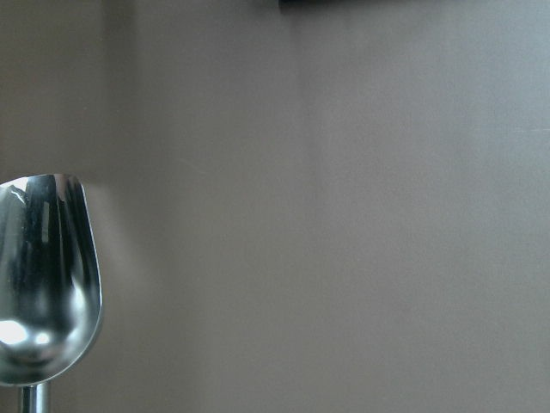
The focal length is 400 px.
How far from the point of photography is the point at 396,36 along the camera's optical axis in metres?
0.33

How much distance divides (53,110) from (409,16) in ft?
0.98

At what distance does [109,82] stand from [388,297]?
11.07 inches

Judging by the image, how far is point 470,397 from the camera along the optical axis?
0.32 metres

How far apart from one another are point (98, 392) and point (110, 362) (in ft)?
0.08

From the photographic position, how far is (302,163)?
320mm

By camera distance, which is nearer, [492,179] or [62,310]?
[62,310]

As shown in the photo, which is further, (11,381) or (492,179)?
(492,179)

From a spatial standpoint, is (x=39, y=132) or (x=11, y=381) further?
(x=39, y=132)

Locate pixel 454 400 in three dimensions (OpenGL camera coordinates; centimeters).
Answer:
(14.3, -15.7, -31.8)

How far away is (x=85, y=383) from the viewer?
30.8 cm

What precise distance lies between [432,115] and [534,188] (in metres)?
0.10

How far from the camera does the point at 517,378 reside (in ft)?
1.05

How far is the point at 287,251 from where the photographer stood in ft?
1.04

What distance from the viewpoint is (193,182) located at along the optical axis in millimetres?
317

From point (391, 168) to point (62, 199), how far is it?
259mm

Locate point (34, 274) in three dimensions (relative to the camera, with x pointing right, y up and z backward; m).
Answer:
(-0.176, -0.050, -0.290)

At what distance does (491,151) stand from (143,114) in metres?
0.28

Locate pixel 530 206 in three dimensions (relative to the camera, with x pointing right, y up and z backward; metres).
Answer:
(0.209, -0.001, -0.326)

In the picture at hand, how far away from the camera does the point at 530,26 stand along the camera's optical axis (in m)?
0.33

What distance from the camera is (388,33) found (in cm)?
32.6
